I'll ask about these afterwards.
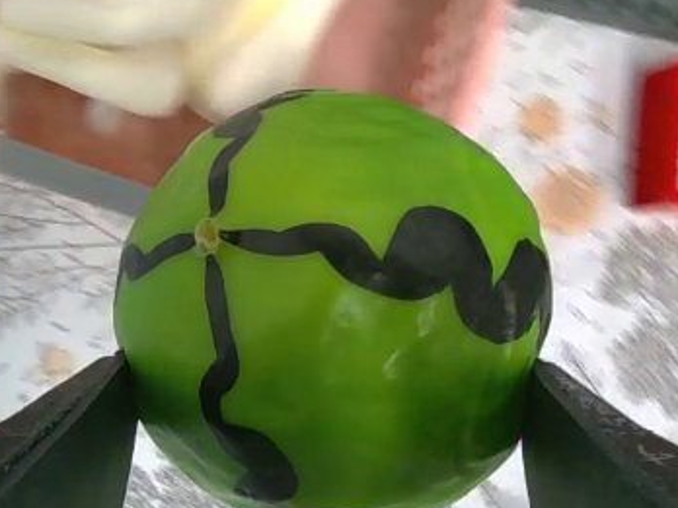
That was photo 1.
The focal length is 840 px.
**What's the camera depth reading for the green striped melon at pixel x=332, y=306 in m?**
0.117 m or so.

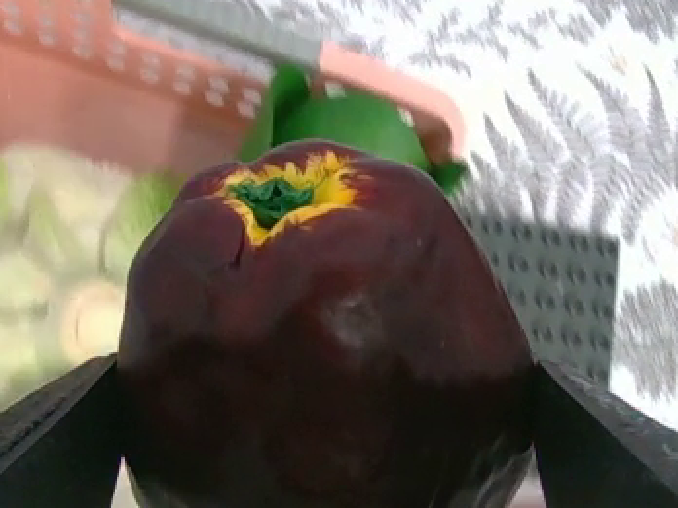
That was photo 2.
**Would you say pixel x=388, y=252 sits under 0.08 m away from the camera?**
No.

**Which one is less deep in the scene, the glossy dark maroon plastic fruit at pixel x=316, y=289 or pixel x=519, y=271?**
The glossy dark maroon plastic fruit at pixel x=316, y=289, by the look of it.

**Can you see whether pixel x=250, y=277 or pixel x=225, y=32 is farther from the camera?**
Pixel x=225, y=32, it's more distant.

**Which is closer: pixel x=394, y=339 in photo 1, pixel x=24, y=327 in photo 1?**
Should be pixel x=394, y=339 in photo 1.

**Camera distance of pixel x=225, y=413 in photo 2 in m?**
Around 0.120 m.

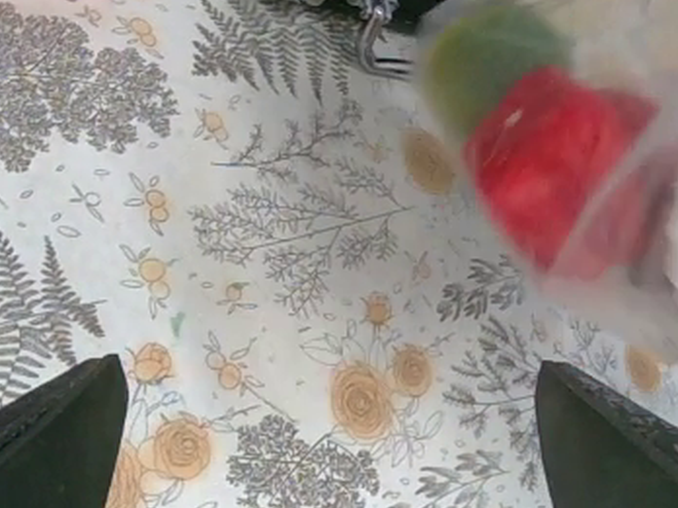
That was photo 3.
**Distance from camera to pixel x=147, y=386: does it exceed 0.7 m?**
No.

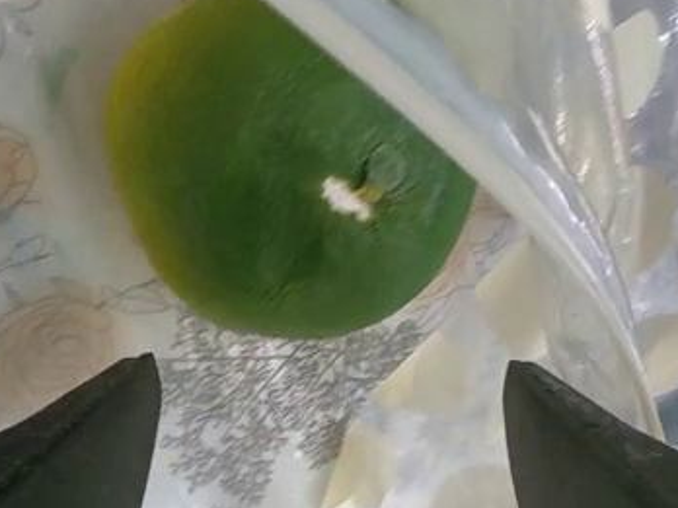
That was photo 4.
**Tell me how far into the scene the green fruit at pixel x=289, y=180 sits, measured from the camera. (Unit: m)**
Approximately 0.152 m.

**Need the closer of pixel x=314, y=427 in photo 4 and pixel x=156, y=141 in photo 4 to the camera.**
Going with pixel x=156, y=141 in photo 4.

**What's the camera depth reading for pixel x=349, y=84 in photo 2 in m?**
Close to 0.325 m.

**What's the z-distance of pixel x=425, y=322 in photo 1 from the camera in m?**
Approximately 0.119 m.

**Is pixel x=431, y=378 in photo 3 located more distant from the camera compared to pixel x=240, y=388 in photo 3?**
Yes.

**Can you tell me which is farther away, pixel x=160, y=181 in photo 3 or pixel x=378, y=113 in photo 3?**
Pixel x=378, y=113 in photo 3 is farther.

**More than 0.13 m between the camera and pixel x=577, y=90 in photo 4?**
Yes.

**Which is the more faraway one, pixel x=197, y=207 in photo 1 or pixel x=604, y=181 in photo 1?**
Farther: pixel x=604, y=181 in photo 1

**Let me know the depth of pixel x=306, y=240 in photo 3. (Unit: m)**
It's about 0.448 m away.

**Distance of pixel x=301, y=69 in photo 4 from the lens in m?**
0.151 m, roughly.

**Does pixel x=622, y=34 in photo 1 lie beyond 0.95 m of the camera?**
No.

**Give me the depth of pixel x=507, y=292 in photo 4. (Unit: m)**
0.247 m, roughly.

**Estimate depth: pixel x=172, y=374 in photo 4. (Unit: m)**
About 0.191 m.

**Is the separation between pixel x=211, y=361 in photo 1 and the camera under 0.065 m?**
No.

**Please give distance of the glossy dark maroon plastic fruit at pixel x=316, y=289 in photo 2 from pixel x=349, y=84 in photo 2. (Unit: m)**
0.220 m

